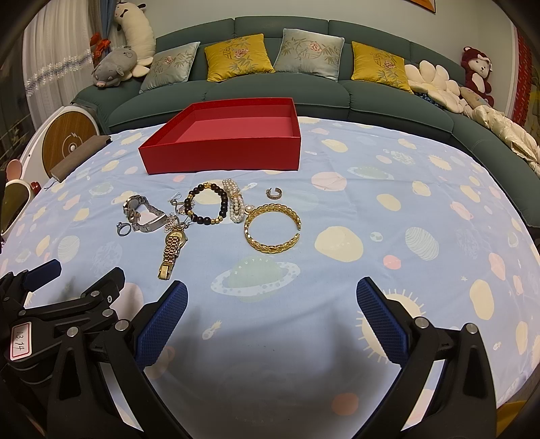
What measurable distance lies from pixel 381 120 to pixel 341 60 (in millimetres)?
607

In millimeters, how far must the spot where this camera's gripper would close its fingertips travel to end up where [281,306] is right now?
39

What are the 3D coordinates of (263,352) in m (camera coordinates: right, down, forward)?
(-0.005, 0.094, 0.125)

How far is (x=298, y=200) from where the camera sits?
238 mm

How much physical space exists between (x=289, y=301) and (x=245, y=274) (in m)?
0.045

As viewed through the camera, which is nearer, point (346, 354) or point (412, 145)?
point (346, 354)

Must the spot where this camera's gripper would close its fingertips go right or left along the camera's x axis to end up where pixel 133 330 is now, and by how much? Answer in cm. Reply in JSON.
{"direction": "left", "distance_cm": 5.5}

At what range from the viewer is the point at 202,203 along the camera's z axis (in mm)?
238

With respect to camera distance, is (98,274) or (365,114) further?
(365,114)

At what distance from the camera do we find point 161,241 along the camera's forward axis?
19.9 centimetres

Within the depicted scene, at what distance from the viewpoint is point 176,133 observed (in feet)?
1.204

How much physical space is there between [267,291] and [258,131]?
1.043 feet

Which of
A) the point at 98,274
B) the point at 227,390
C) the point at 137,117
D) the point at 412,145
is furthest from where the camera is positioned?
the point at 137,117

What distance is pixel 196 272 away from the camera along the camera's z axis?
174 millimetres

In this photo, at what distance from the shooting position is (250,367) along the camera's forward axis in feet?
0.383

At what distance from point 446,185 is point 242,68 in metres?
1.239

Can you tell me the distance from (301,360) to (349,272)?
87 millimetres

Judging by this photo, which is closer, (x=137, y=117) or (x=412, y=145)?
(x=412, y=145)

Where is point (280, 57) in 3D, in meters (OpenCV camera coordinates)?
(0.067, -1.045, 1.048)

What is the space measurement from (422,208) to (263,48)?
141.7 centimetres

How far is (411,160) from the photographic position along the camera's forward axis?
1.046 ft

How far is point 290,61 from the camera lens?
1.029 metres

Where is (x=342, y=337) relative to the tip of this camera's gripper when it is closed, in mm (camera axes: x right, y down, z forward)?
(52, 52, 0)

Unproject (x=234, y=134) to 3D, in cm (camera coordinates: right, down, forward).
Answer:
(-7.0, -16.4, 37.7)

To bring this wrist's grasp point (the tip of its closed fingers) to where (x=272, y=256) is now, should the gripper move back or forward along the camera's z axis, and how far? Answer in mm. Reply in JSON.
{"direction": "forward", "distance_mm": 56}

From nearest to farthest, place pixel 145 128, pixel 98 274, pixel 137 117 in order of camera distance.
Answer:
1. pixel 98 274
2. pixel 145 128
3. pixel 137 117

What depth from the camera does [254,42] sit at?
1.015 meters
